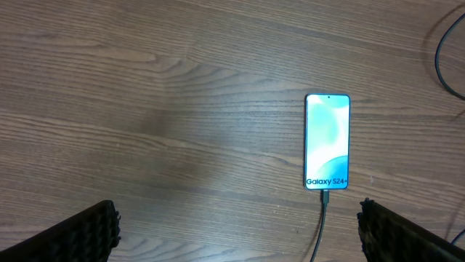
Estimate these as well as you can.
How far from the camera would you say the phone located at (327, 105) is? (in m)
Roughly 0.386m.
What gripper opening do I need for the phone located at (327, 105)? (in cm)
Maybe 7.5cm.
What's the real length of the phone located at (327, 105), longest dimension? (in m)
around 0.156m
